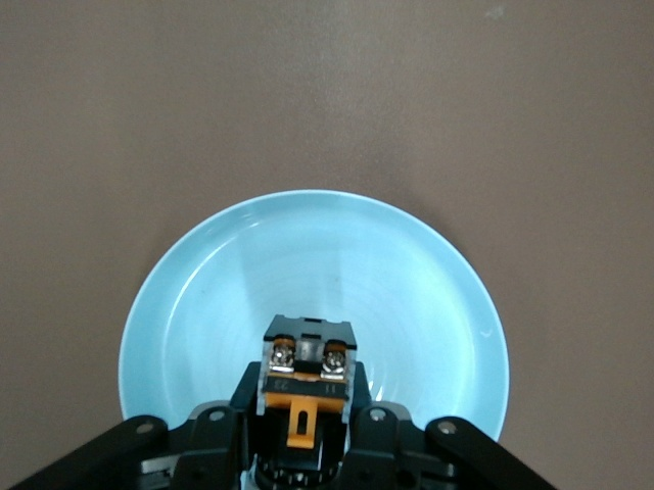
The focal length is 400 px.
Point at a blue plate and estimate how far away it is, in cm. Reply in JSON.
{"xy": [332, 255], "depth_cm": 19.4}
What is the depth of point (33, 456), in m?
0.21
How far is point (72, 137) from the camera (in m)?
0.19
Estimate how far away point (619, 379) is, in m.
0.21
